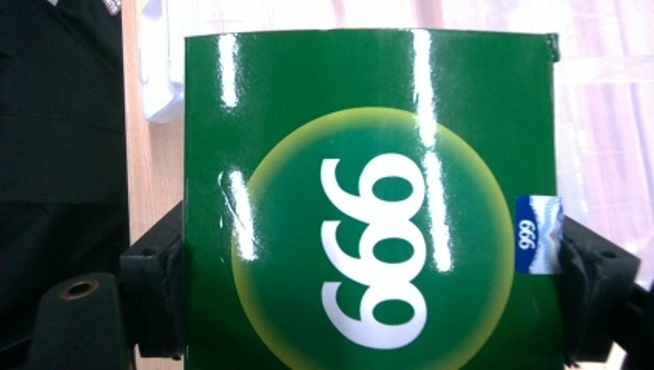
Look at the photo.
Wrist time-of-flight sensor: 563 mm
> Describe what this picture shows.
A shiny green box with a round emblem and white digits is held between two black gripper fingers, above a light wood-coloured surface with clear plastic items behind it.
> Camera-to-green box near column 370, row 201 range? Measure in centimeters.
That's 6.5 centimeters.
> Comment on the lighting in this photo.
Bright light leaves streaky white reflections on the glossy box, and the background at the upper right looks washed out.
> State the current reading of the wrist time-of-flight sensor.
The wrist time-of-flight sensor reads 563 mm.
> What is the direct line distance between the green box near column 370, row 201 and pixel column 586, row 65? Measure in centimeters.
~35.8 centimeters
